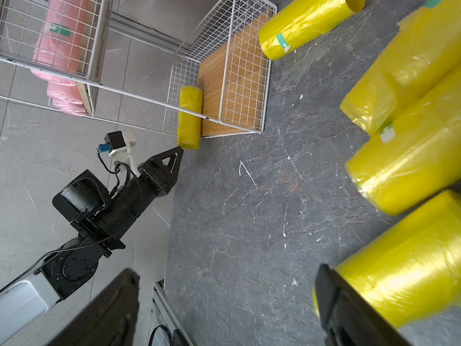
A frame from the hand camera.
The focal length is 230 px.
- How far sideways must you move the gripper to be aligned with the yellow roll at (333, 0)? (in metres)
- Should be 0.102 metres right.
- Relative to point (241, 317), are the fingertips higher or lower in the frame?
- In the frame, the fingertips appear higher than point (241, 317).
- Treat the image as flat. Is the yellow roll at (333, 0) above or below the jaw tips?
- The yellow roll at (333, 0) appears above the jaw tips in the image.
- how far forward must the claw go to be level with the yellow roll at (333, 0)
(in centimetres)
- Roughly 21.6 centimetres.
